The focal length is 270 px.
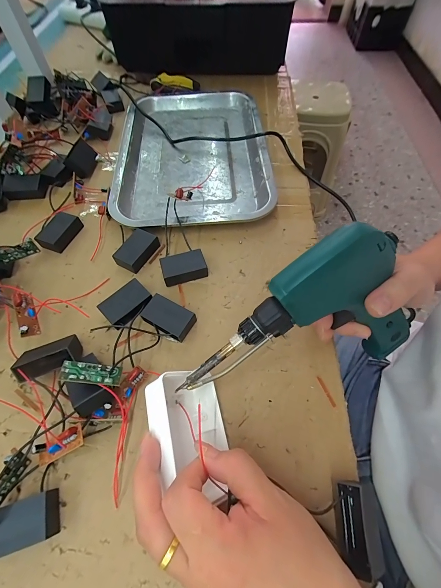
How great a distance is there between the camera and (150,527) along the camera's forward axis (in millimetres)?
141

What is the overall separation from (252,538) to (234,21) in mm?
689

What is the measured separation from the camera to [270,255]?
1.027ft

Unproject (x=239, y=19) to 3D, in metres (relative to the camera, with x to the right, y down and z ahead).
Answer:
(0.033, -0.480, 0.465)

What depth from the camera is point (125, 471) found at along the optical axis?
209 millimetres

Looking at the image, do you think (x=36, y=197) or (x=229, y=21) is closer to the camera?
(x=36, y=197)

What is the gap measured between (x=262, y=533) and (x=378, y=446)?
0.20m

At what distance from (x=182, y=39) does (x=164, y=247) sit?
1.420 ft

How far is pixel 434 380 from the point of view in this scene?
21.4 centimetres

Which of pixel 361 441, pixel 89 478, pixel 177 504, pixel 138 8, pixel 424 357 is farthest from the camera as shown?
pixel 138 8

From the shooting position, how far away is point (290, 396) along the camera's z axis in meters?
0.24

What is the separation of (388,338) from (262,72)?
576mm

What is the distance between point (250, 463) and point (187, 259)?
0.20 metres

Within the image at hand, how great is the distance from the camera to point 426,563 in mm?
222

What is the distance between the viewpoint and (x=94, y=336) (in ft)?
0.88

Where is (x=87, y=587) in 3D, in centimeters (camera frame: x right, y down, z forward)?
(-8.9, 19.8, 17.9)

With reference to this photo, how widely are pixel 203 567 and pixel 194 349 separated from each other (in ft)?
0.50

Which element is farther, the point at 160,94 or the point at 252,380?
the point at 160,94

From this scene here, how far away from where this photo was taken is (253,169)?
14.94 inches

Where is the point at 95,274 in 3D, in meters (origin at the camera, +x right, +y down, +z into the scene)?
(-0.142, -0.022, 0.303)

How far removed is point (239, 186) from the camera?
14.54 inches

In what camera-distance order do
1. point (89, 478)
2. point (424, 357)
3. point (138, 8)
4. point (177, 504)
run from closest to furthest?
1. point (177, 504)
2. point (89, 478)
3. point (424, 357)
4. point (138, 8)

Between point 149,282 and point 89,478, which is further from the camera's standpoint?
point 149,282
